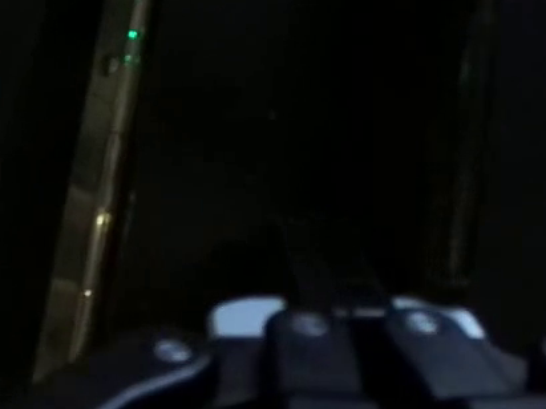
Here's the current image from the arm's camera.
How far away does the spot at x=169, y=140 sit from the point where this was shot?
about 195 millimetres
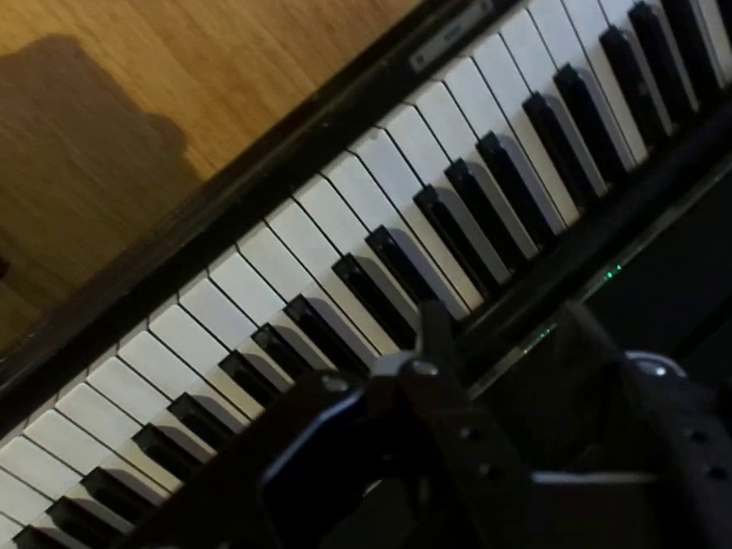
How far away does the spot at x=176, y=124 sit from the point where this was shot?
about 1034 millimetres
